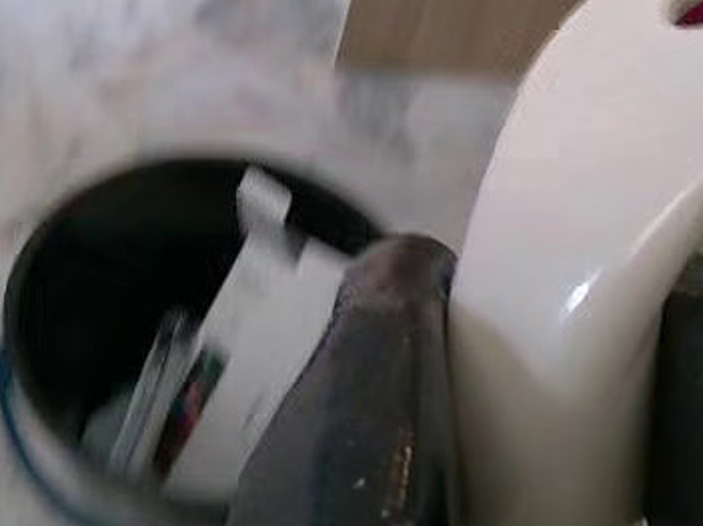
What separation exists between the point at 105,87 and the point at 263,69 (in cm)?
20.4

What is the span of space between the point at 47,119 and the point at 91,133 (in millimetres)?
52

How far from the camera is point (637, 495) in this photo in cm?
7.8

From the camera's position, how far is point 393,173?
3.379 ft

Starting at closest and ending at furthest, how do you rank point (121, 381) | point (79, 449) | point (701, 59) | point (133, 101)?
point (701, 59), point (79, 449), point (121, 381), point (133, 101)

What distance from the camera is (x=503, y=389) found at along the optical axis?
0.072m

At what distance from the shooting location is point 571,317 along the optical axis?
6.7cm

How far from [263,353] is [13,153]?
1.439 ft

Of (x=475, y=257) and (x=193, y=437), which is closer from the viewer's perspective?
(x=475, y=257)

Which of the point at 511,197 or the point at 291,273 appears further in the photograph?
the point at 291,273

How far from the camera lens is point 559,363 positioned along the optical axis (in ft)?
0.225

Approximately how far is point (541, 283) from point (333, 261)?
59.1cm

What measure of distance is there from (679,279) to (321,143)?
0.973 m

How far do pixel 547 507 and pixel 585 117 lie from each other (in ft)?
0.122

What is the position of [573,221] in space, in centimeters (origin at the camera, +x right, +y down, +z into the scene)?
(1.9, -0.4, 6.9)

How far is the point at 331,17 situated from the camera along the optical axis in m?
1.187

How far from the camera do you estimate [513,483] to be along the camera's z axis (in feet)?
0.249

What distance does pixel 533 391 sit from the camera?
71mm

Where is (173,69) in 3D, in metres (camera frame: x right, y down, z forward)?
(-0.226, -0.250, 1.052)

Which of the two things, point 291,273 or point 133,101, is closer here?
point 291,273

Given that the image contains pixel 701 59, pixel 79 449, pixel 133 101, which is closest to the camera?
pixel 701 59

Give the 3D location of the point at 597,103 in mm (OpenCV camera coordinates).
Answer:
(23, -15, 73)

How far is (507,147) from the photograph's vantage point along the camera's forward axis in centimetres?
7.7
